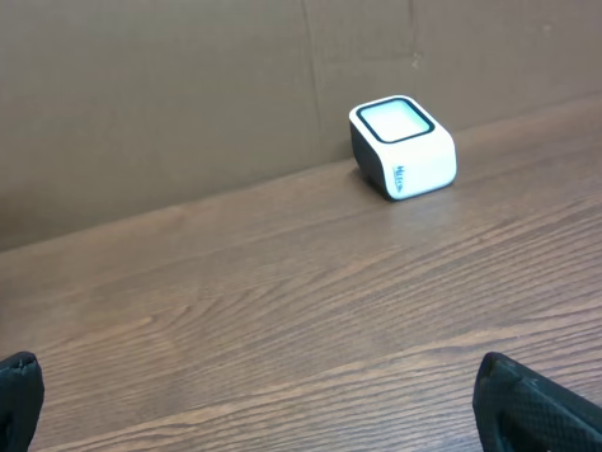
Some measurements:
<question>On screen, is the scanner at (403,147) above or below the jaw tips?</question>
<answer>above</answer>
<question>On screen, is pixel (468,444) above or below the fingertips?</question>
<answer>below</answer>
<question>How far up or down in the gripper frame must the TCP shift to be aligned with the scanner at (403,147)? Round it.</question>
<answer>down: 5 cm</answer>
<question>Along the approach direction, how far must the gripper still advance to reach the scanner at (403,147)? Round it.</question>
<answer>39 cm</answer>
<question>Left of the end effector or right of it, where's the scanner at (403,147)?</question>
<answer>right</answer>
